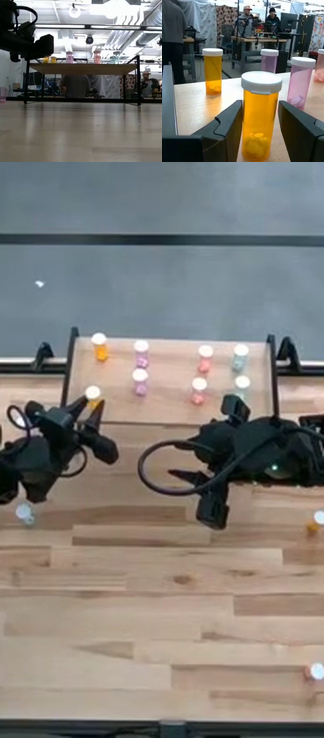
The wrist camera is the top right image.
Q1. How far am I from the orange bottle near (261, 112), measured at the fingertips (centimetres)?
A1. Looks like 0.9 cm.

